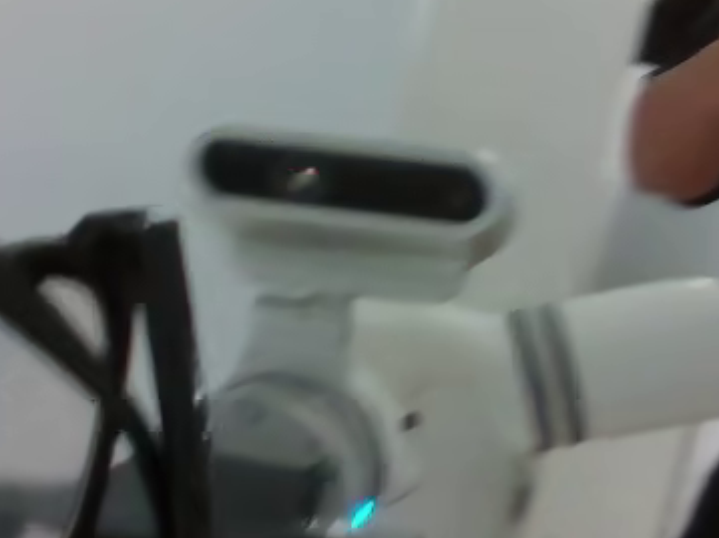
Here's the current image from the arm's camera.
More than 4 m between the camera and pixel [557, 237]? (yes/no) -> no
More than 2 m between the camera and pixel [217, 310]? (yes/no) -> no
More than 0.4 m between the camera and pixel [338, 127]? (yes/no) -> yes
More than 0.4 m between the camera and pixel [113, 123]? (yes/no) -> yes
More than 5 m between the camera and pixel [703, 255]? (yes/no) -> no
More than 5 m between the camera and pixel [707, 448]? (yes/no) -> no
